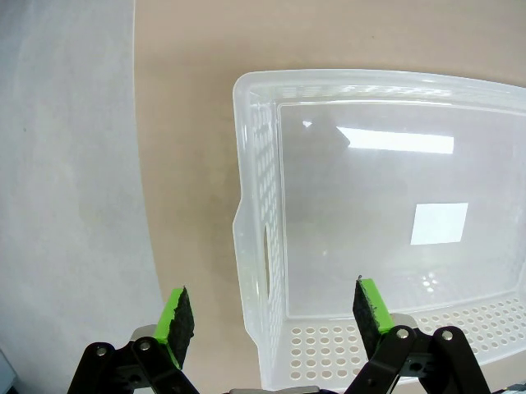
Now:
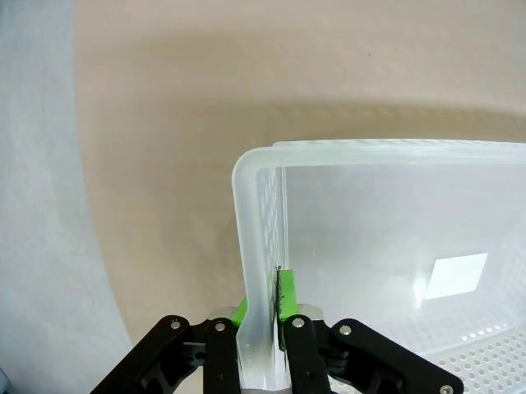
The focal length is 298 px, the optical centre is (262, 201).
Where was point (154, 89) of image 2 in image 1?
[205, 60]
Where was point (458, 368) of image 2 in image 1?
[463, 321]
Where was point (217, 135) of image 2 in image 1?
hidden
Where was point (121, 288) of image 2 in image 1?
[159, 235]
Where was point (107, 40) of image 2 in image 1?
[166, 21]
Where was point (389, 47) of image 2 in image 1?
[387, 31]
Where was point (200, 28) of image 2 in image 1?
[243, 15]
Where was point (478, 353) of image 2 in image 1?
[482, 309]
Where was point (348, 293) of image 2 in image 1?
[360, 237]
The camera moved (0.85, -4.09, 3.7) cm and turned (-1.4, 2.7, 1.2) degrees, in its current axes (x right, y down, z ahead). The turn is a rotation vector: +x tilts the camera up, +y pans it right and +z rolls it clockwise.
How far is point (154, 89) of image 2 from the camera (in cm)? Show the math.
Same point in image 1: (205, 60)
Lens distortion: too large to triangulate
Estimated depth ≈ 14.9 cm
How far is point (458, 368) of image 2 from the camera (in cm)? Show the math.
Same point in image 1: (463, 321)
Lens distortion: too large to triangulate
Estimated depth ≈ 18.4 cm
